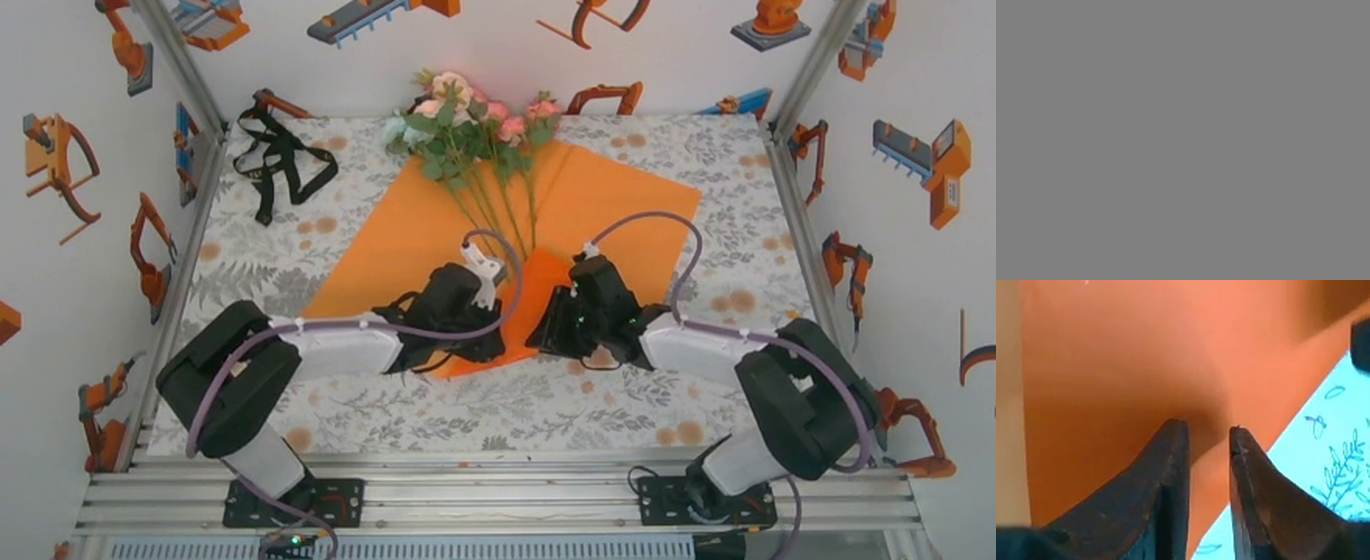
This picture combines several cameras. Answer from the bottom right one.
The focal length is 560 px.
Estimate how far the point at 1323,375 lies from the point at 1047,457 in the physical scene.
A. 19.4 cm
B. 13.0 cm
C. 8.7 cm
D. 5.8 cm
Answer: C
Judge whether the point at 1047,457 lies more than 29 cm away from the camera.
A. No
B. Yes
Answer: A
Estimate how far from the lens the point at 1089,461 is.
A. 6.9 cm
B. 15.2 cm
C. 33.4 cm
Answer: B
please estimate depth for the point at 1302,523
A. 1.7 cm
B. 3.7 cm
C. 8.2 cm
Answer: C
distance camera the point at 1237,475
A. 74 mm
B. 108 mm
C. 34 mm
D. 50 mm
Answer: B
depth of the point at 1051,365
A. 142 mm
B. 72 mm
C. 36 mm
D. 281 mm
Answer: A
